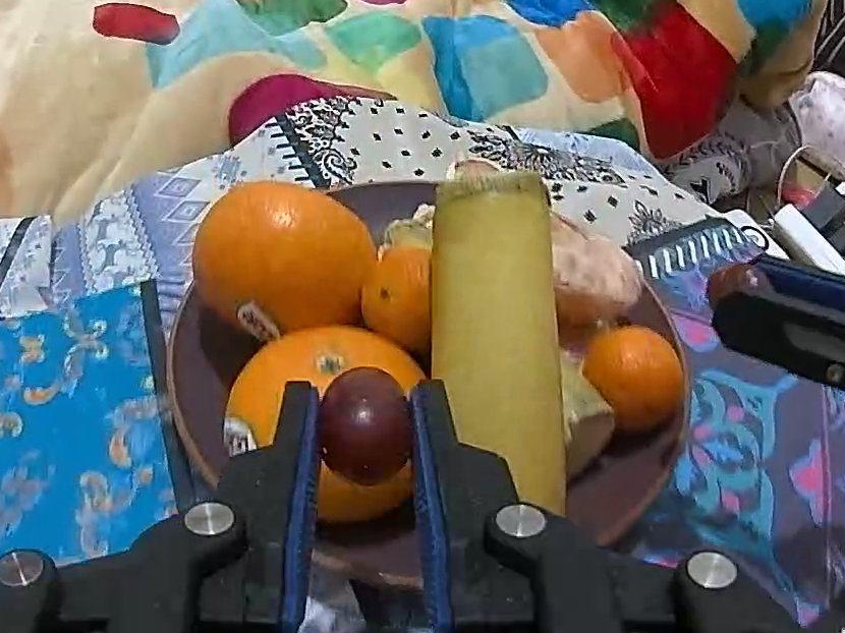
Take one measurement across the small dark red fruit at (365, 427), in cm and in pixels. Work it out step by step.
Physical size ≈ 2.3 cm
Edge pixels: (365, 367), (365, 483)
Apparent size = 483 - 367 = 116 px
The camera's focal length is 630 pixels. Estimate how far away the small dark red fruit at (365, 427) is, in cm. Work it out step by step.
Depth = focal length · physical size / apparent size = 630 · 2.3 / 116 = 12.5 cm
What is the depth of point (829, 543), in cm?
17.4
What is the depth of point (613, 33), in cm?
60.0
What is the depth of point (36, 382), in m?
0.215
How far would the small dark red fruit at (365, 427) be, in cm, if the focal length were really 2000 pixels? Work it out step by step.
Depth = focal length · physical size / apparent size = 2000 · 2.3 / 116 = 39.7 cm
